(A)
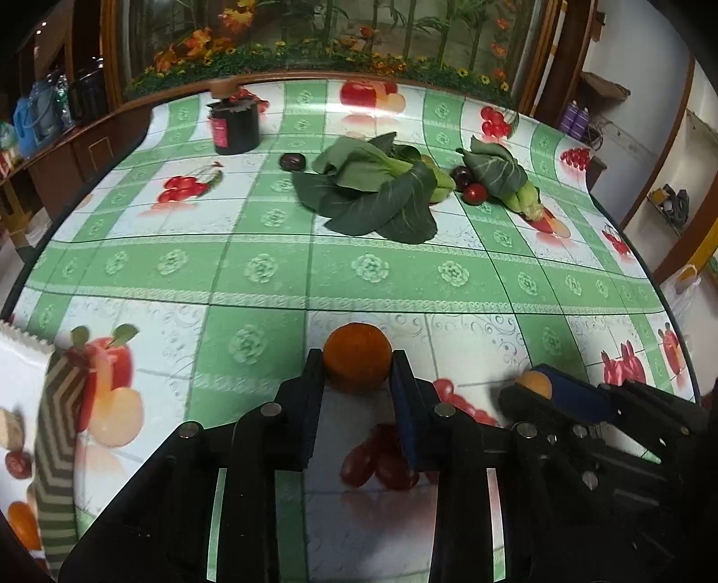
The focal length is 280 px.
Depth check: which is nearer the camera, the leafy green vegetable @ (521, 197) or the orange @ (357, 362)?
orange
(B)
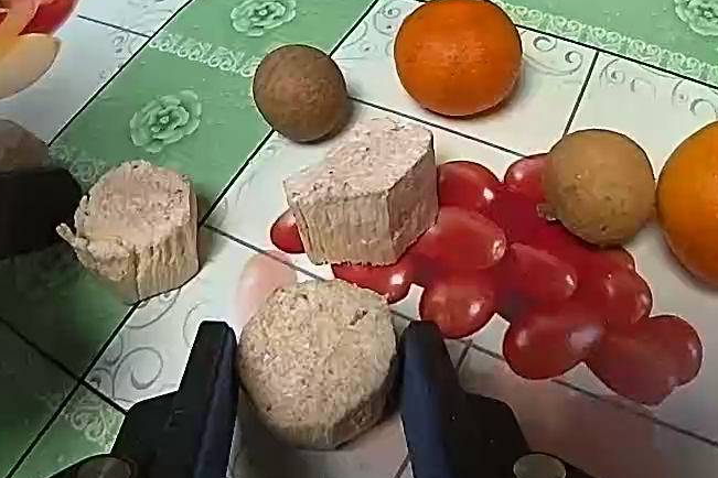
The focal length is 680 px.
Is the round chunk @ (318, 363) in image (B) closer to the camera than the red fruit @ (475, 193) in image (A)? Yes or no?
yes
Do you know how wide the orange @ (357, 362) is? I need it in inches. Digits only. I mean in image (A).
1.1
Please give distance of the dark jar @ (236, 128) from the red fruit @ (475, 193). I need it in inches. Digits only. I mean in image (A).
10.0
